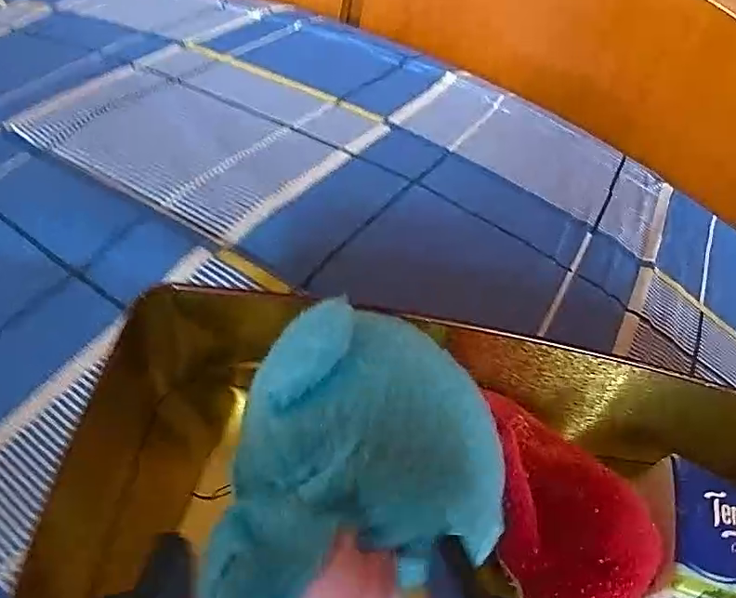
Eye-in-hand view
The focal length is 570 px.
Q: Which lies at the greater depth: the gold box near (127, 417) or the surface at (661, 302)?
(1) the gold box near (127, 417)
(2) the surface at (661, 302)
A: 2
Q: I'd like to know how much farther the red plush near (578, 538) is than the teal plush toy near (360, 454) from where the camera is.
(1) 4.0 centimetres
(2) 2.2 centimetres
A: 1
Q: The gold box near (127, 417) and the red plush near (578, 538): distance?
(1) 124.7 centimetres
(2) 13.5 centimetres
(3) 59.4 centimetres
(4) 28.3 centimetres
A: 2
Q: Tell me how far into the scene the surface at (590, 582) sits, measured from the camera.
(1) 42.4 centimetres
(2) 74.8 centimetres
(3) 24.0 centimetres
(4) 13.6 centimetres
A: 4
